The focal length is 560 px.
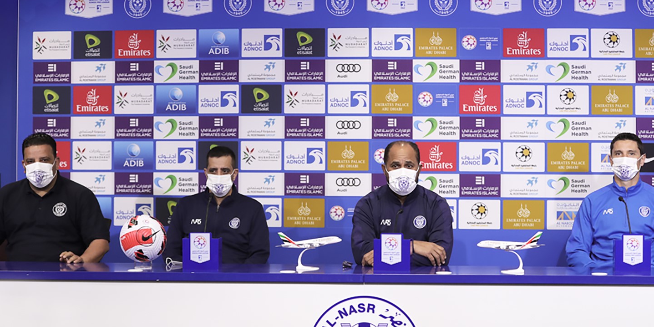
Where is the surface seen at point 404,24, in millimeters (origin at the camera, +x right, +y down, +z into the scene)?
(552, -987, 3960)

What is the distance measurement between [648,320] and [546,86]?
2.05 metres

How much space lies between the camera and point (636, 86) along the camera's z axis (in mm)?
3872

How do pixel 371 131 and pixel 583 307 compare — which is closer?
pixel 583 307

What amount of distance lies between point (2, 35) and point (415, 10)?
308 centimetres

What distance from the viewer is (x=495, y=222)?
12.9ft

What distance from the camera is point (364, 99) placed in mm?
3956

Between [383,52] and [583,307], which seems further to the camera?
[383,52]

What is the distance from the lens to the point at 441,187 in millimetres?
3946

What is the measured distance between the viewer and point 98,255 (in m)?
3.16

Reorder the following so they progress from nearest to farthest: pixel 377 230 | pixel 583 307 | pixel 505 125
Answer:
pixel 583 307 → pixel 377 230 → pixel 505 125

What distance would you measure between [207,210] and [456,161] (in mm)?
1738

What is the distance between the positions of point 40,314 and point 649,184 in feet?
11.9

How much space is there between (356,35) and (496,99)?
3.56 feet

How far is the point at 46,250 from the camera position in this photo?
3.29 m

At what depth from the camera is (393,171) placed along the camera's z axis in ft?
9.82

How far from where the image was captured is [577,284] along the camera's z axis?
228 cm

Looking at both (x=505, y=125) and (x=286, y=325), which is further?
(x=505, y=125)

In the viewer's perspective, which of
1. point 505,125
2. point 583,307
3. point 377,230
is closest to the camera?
point 583,307

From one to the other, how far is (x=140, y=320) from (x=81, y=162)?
6.99 ft

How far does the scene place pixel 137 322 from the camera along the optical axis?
7.86 feet

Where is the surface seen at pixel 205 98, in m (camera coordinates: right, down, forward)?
(-0.87, -0.47, 4.05)

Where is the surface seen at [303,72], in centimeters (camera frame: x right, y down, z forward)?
(-17, -65, 399)
